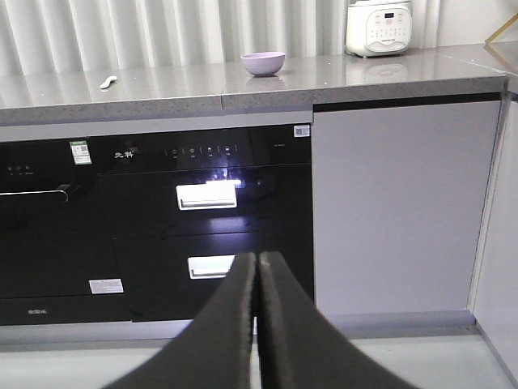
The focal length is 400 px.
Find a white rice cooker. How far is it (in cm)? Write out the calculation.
Position in the image: (378, 23)
Opposite edges: (346, 28), (411, 28)
Span in the image = 411 − 346 = 65 px
Real span ≈ 21.1 cm
Depth = focal length × real span ÷ span in the image = 400 × 21.1 ÷ 65 = 129.8 cm
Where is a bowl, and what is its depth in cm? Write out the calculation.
Position in the image: (260, 64)
Opposite edges: (243, 64), (282, 64)
Span in the image = 282 − 243 = 39 px
Real span ≈ 11.8 cm
Depth = focal length × real span ÷ span in the image = 400 × 11.8 ÷ 39 = 121.0 cm
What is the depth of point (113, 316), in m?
1.29
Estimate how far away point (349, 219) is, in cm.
114.3
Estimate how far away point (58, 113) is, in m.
1.01
